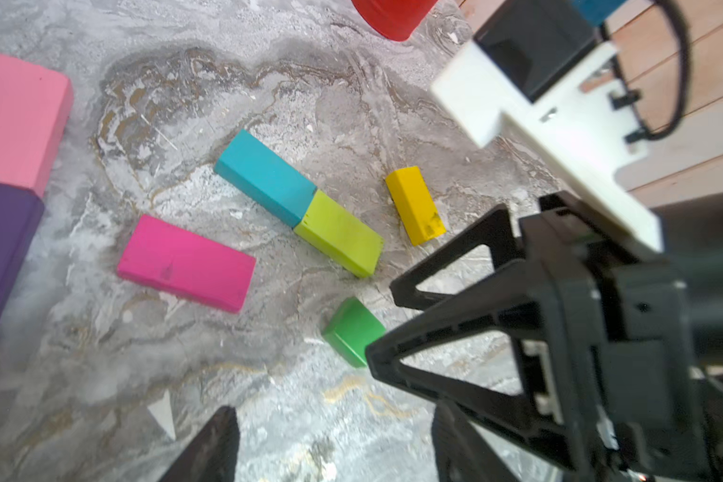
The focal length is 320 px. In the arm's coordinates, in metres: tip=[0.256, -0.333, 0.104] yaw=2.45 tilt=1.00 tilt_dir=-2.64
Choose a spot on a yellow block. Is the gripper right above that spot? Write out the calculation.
Yellow block: pixel (417, 211)
Spot straight below the gripper: (249, 405)
Error right in the image ≈ 0.117 m
Error up in the image ≈ 0.128 m
Image right, in the arm's axes = (cos(yaw), sin(yaw)) = (cos(2.45), sin(2.45)) = (-0.770, 0.638)
Image up, in the arm's axes = (-sin(yaw), cos(yaw)) = (-0.638, -0.770)
Move = error right · image right + error up · image up = 0.117 · (-0.770, 0.638) + 0.128 · (-0.638, -0.770) = (-0.172, -0.024) m
Goal = tip + move = (0.256, -0.333) + (-0.172, -0.024) = (0.084, -0.357) m
Distance to move = √((-0.172)² + (-0.024)²) = 0.174 m
Lined up (within 0.02 m)? 0.174 ≥ 0.02, so no
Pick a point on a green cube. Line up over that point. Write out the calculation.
Green cube: pixel (354, 328)
Spot straight below the gripper: (249, 405)
Error right in the image ≈ 0.055 m
Error up in the image ≈ 0.038 m
Image right, in the arm's axes = (cos(yaw), sin(yaw)) = (cos(2.45), sin(2.45)) = (-0.770, 0.638)
Image up, in the arm's axes = (-sin(yaw), cos(yaw)) = (-0.638, -0.770)
Move = error right · image right + error up · image up = 0.055 · (-0.770, 0.638) + 0.038 · (-0.638, -0.770) = (-0.067, 0.006) m
Goal = tip + move = (0.256, -0.333) + (-0.067, 0.006) = (0.189, -0.327) m
Distance to move = √((-0.067)² + 0.006²) = 0.067 m
Lined up to begin with (within 0.02 m)? 0.067 ≥ 0.02, so no
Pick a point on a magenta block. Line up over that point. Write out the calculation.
Magenta block: pixel (171, 260)
Spot straight below the gripper: (249, 405)
Error right in the image ≈ -0.050 m
Error up in the image ≈ 0.060 m
Image right, in the arm's axes = (cos(yaw), sin(yaw)) = (cos(2.45), sin(2.45)) = (-0.770, 0.638)
Image up, in the arm's axes = (-sin(yaw), cos(yaw)) = (-0.638, -0.770)
Move = error right · image right + error up · image up = -0.050 · (-0.770, 0.638) + 0.060 · (-0.638, -0.770) = (0.000, -0.078) m
Goal = tip + move = (0.256, -0.333) + (0.000, -0.078) = (0.256, -0.411) m
Distance to move = √(0.000² + (-0.078)²) = 0.078 m
Lined up to begin with (within 0.02 m)? 0.078 ≥ 0.02, so no
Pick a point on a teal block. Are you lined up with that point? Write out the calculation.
Teal block: pixel (250, 166)
Spot straight below the gripper: (249, 405)
Error right in the image ≈ -0.018 m
Error up in the image ≈ 0.122 m
Image right, in the arm's axes = (cos(yaw), sin(yaw)) = (cos(2.45), sin(2.45)) = (-0.770, 0.638)
Image up, in the arm's axes = (-sin(yaw), cos(yaw)) = (-0.638, -0.770)
Move = error right · image right + error up · image up = -0.018 · (-0.770, 0.638) + 0.122 · (-0.638, -0.770) = (-0.064, -0.105) m
Goal = tip + move = (0.256, -0.333) + (-0.064, -0.105) = (0.192, -0.438) m
Distance to move = √((-0.064)² + (-0.105)²) = 0.123 m
Lined up (within 0.02 m)? 0.123 ≥ 0.02, so no
